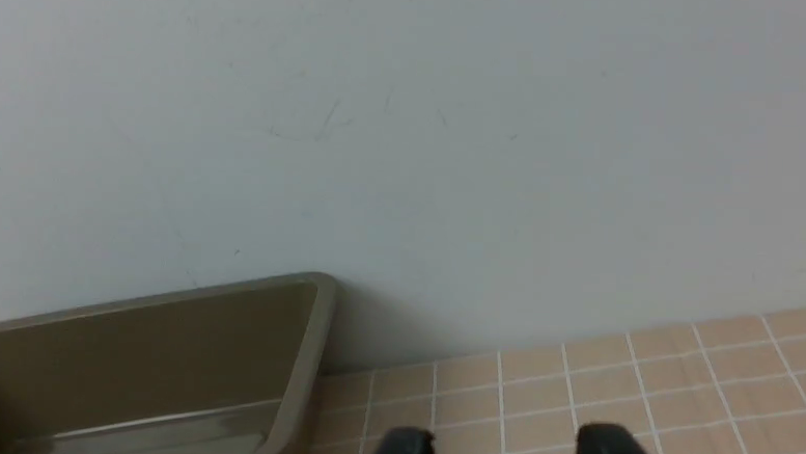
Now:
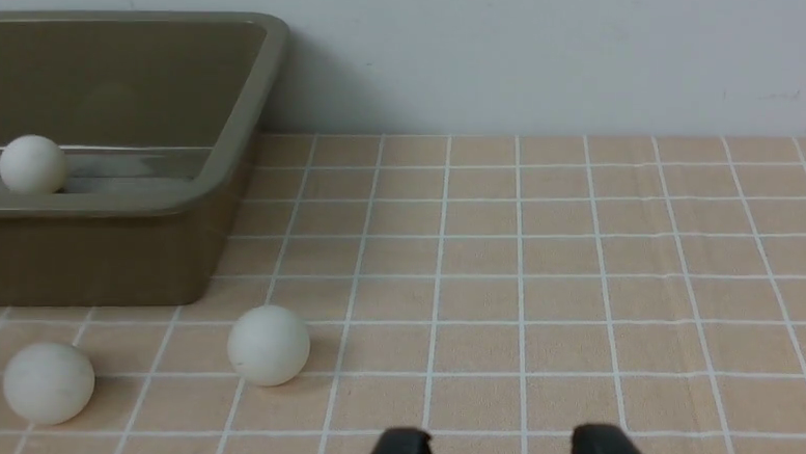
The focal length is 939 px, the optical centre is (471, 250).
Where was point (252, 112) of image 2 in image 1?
[310, 367]
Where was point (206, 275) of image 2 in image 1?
out of view
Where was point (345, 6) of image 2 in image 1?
[385, 252]
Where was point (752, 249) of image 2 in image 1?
out of view
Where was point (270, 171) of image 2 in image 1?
[334, 415]
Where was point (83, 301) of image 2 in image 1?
out of view
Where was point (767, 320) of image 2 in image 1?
out of view
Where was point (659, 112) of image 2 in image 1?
[693, 301]
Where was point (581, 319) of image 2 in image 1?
out of view
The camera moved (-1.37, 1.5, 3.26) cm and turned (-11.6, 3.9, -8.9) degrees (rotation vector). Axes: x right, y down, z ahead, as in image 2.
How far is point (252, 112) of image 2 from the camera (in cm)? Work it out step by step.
Same point in image 1: (310, 367)
Lens distortion: small
With the camera's turn undone = (310, 367) rotated by (11.6, -3.9, 8.9) degrees = (242, 145)
Parallax in y = 145 − 112 = 33 px
Pixels from centre = 145 − 250 = -105 px
Depth = (focal length × move down − pixels from centre × move ahead) / parallax = (939 × 1.5 − (-105) × 3.26) / 33 = (1408.5 − (-342.3)) / 33 = 1750.8 / 33 = 53.1 cm
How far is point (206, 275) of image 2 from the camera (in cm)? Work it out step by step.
Same point in image 1: out of view, so can't triangulate
Estimated depth ≈ 53.5 cm
